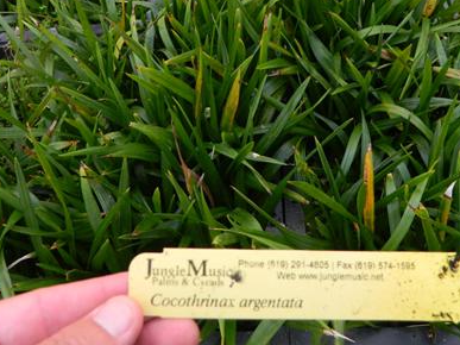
From the viewpoint of this photo, the yellow withered leaf at (369, 192) is 54.2 centimetres away.
The true width of the yellow withered leaf at (369, 192) is 0.7 centimetres.
